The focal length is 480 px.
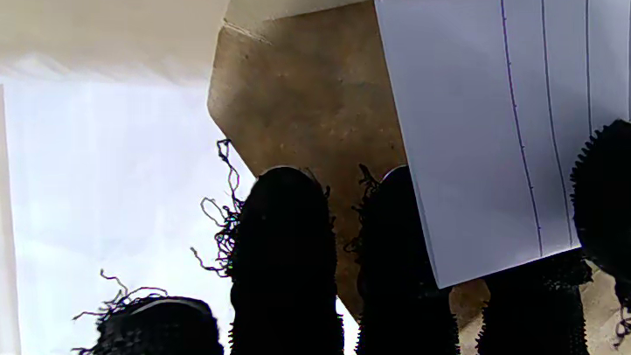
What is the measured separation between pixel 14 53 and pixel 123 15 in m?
0.087

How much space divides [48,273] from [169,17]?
0.246 meters

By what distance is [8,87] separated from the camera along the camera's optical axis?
432mm

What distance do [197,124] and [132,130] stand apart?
0.053 meters

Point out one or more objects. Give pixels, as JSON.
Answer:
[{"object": "envelope", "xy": [301, 85]}]

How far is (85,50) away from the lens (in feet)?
1.426

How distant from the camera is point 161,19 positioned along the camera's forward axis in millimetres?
439

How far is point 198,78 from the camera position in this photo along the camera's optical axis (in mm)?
452

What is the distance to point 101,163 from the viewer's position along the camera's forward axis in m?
0.451

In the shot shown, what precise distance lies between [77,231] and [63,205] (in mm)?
25

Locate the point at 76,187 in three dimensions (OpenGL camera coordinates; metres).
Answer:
(-0.200, -0.010, -0.451)

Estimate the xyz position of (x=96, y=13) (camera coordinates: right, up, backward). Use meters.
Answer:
(-0.171, 0.130, -0.431)

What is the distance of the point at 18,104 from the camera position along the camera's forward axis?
0.435 meters

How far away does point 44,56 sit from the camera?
16.97 inches

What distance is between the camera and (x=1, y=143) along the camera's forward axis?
43.7 cm
